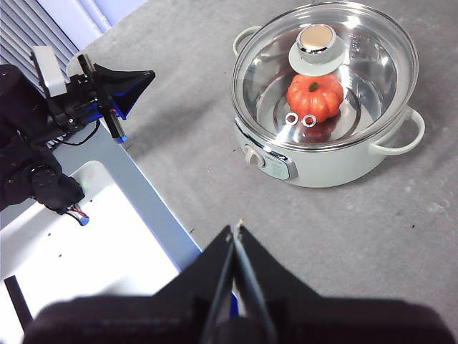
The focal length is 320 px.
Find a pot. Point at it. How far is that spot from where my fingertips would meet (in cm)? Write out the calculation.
Where the fingertips would meet: at (234, 233), depth ~ 13.4 cm
Pot: at (360, 46), depth ~ 47.5 cm
Ahead = object depth - fingertip depth = 47.5 - 13.4 = 34.1 cm
Right of the fingertips ~ 18.4 cm
Down from the fingertips ~ -20.8 cm
Distance = sqrt(ahead**2 + right**2 + down**2) = sqrt(34.1**2 + 18.4**2 + (-20.8)**2) = 44.0 cm
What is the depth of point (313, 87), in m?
0.456
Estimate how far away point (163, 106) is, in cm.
64.9
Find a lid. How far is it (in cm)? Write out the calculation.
Location: (322, 55)
Edge pixels: (233, 76), (416, 76)
Span in pixels = 416 - 233 = 183 px
Physical span ~ 23.7 cm
Distance from the camera = focal length * physical span / span in pixels = 320 * 23.7 / 183 = 41.4 cm
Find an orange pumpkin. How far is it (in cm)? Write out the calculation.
Location: (317, 96)
Edge pixels: (287, 99), (343, 97)
Span in pixels = sqrt((343 - 287)**2 + (99 - 97)**2) = 56 px
Physical span ~ 7.9 cm
Distance from the camera = focal length * physical span / span in pixels = 320 * 7.9 / 56 = 45.1 cm
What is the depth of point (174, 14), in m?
0.756
